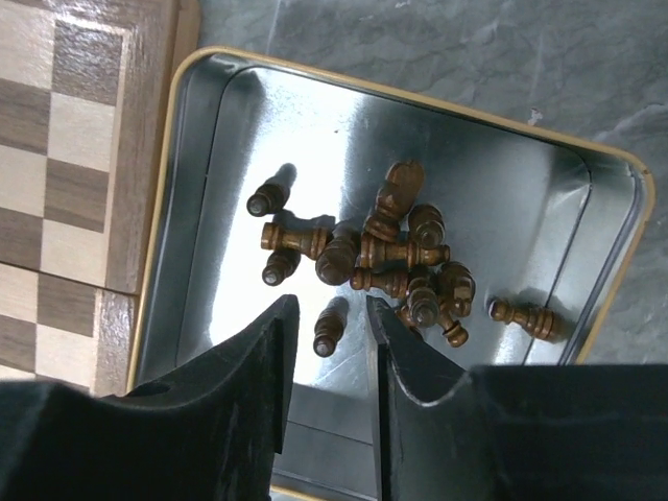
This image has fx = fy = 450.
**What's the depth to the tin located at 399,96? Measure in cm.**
Estimated at 16.0 cm.

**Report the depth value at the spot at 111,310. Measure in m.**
About 0.229 m from the camera.

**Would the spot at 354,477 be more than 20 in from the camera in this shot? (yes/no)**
No.

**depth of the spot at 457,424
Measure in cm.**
Roughly 4.2 cm.

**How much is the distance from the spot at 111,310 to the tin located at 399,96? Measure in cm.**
Around 17.4 cm, point to point.

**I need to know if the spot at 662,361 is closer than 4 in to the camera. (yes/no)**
No.

